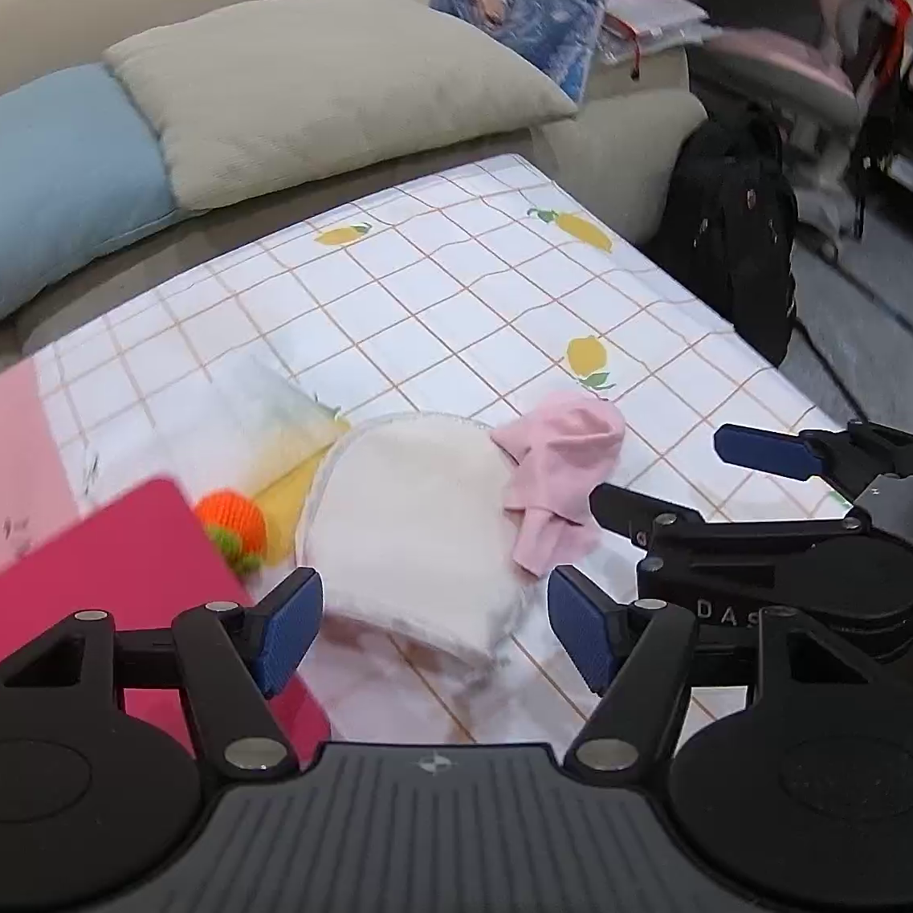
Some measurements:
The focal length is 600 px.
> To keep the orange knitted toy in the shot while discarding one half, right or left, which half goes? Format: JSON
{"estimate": "right"}
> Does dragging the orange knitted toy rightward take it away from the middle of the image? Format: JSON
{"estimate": "no"}
